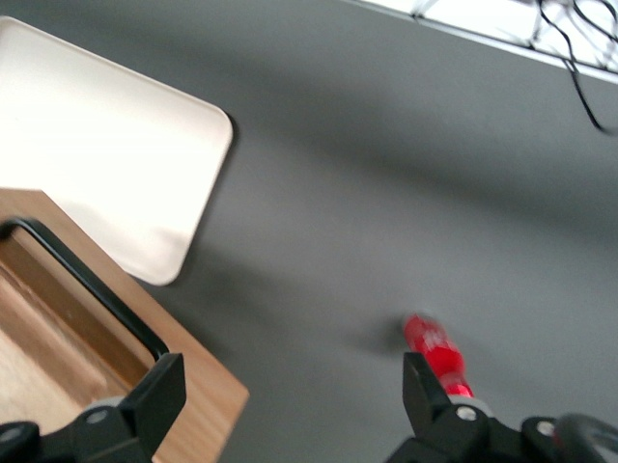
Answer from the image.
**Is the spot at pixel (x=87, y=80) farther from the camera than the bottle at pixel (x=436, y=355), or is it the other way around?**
the spot at pixel (x=87, y=80)

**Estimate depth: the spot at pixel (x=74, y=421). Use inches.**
3.7 inches

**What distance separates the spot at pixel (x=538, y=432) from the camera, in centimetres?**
8.8 centimetres

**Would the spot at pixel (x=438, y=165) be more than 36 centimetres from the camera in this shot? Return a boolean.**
true

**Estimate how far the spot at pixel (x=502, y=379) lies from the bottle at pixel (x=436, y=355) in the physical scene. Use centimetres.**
19.4 centimetres

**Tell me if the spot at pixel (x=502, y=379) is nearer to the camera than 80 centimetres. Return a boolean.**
true

